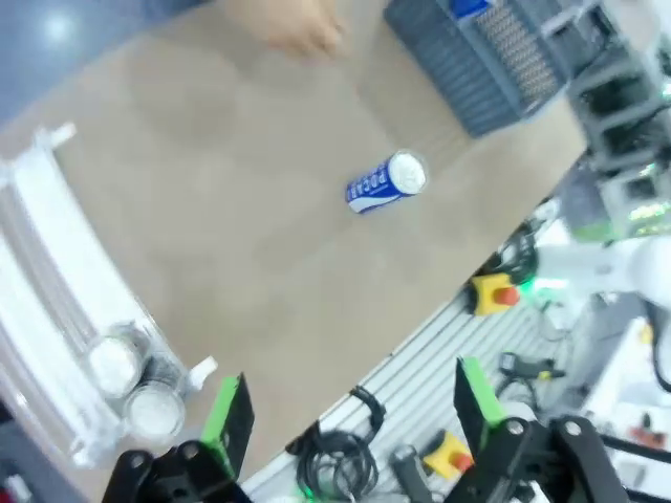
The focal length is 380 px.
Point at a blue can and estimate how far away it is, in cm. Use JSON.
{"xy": [387, 180], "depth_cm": 42.4}
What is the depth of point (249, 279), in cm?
47.2
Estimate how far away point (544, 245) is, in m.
0.844
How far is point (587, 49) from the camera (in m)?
2.416
